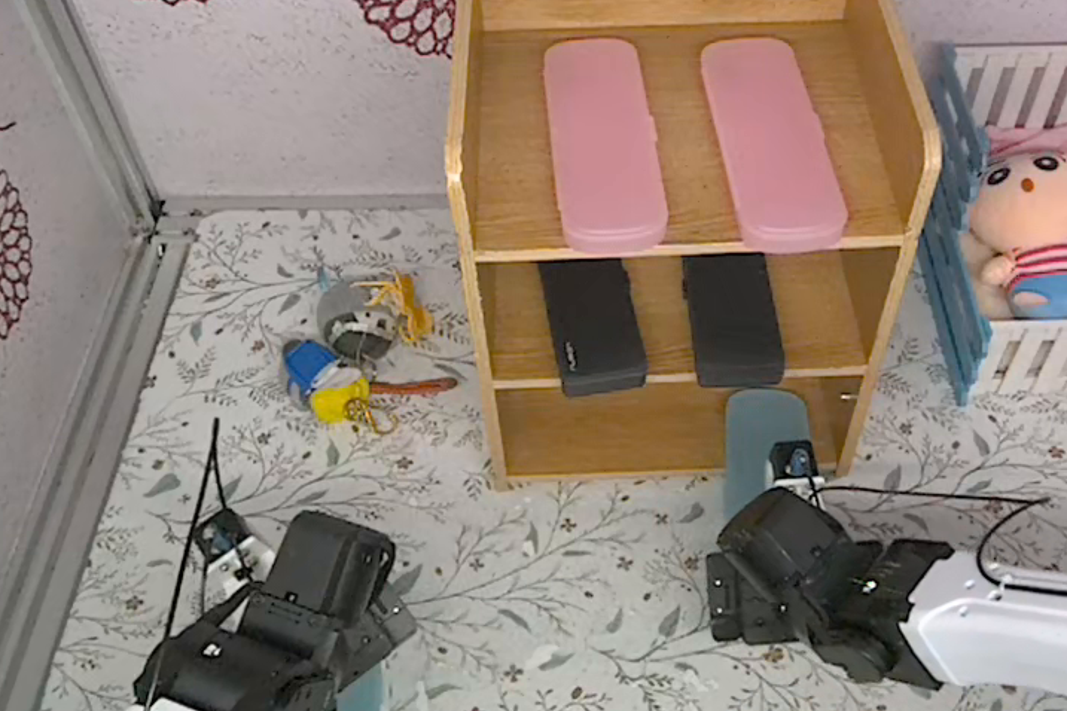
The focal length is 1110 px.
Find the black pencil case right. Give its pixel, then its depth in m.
(738, 286), 0.925 m
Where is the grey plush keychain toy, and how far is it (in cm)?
(356, 332), 105.2 cm
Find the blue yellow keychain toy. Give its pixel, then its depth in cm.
(338, 393), 103.4 cm
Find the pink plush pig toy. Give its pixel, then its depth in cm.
(1032, 197), 103.0 cm
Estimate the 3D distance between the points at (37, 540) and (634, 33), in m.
0.717
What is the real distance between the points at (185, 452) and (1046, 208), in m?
0.840
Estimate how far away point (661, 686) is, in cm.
89.4
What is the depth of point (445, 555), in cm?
97.3
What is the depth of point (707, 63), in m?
0.873
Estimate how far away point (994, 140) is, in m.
1.145
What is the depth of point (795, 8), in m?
0.917
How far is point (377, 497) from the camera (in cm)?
100.7
